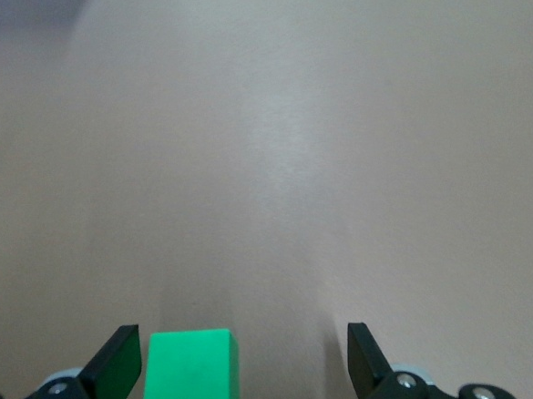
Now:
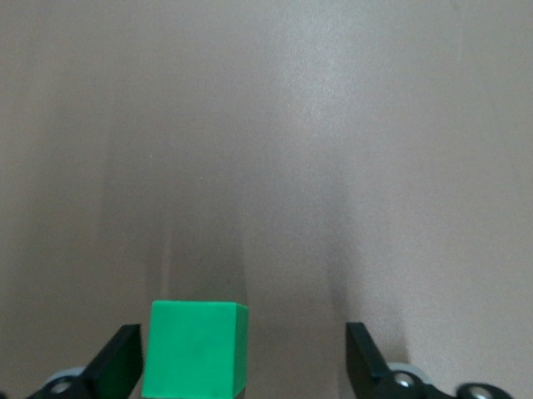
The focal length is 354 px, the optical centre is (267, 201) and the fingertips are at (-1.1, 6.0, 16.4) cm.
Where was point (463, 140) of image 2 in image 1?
[411, 180]
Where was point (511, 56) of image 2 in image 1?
[439, 115]
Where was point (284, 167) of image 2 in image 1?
[264, 214]
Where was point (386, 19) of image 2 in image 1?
[335, 93]
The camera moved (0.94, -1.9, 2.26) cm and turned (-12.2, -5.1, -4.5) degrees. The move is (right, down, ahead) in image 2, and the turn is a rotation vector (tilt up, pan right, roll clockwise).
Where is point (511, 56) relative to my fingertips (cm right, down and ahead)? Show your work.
Match in image 1: (439, 115)
Lens distortion: small
Corrected for the turn = (439, 115) rotated by (12.2, 5.1, 4.5) degrees = (506, 40)
Disparity in y = 40 - 56 = -16 px
Pixels from centre = 40 - 201 = -161 px
Depth = (focal length * move down - pixels from centre * move ahead) / disparity = (354 * (-1.9) - (-161) * 2.26) / (-16) = (-672.6 - (-363.86)) / (-16) = -308.74 / (-16) = 19.3 cm
Right of the camera ~ 13.5 cm
Down from the camera ~ -8.0 cm
Offset = (right, down, depth) - fingertips = (13.5, -8.0, 19.3) - (-1.1, 6.0, 16.4) = (14.6, -14.0, 2.9) cm
Between the fingers? no
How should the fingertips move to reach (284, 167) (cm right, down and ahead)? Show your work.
Match in image 1: (264, 214)
Lens distortion: small
Corrected for the turn = (264, 214) rotated by (12.2, 5.1, 4.5) degrees = (298, 139)
Disparity in y = 139 - 167 = -28 px
Pixels from centre = 139 - 201 = -62 px
Depth = (focal length * move down - pixels from centre * move ahead) / disparity = (354 * (-1.9) - (-62) * 2.26) / (-28) = (-672.6 - (-140.12)) / (-28) = -532.48 / (-28) = 19.0 cm
Right of the camera = (x - centre x) * depth / focal length = (284 - 267) * 19.0 / 354 = 0.9 cm
Down from the camera = (y - centre y) * depth / focal length = (167 - 201) * 19.0 / 354 = -1.8 cm
Offset = (right, down, depth) - fingertips = (0.9, -1.8, 19.0) - (-1.1, 6.0, 16.4) = (2.0, -7.8, 2.6) cm
Between the fingers? no
